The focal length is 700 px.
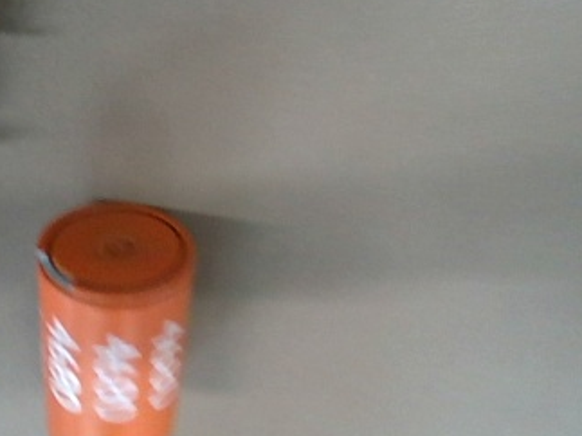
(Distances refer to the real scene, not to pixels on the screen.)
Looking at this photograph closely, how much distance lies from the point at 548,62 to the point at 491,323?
89 mm

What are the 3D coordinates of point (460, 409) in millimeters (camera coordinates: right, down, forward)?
(61, 70, 263)

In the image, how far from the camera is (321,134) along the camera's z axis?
0.199 metres

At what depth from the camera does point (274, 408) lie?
0.264 meters

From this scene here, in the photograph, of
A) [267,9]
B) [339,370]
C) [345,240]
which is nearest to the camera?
[267,9]

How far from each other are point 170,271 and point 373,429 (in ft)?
0.397

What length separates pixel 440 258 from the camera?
0.734 feet

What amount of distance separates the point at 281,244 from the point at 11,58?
97 millimetres

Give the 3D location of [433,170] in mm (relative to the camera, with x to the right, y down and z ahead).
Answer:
(39, -13, 206)

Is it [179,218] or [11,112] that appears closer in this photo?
[11,112]

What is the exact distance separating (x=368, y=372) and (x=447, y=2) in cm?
13.0

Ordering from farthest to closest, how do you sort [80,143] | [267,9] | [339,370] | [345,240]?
[339,370], [345,240], [80,143], [267,9]

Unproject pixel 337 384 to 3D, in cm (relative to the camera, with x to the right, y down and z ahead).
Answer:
(1.6, 6.1, 25.7)

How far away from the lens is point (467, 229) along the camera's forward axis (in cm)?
21.8

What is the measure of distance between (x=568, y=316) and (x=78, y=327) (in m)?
0.155

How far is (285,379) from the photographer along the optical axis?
255 millimetres

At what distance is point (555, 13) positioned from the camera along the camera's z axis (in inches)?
7.14

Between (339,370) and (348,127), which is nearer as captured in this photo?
(348,127)

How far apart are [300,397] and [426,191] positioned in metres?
0.096

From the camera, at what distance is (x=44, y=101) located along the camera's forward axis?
192mm

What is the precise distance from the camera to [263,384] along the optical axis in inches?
10.12

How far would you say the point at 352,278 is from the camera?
0.229m
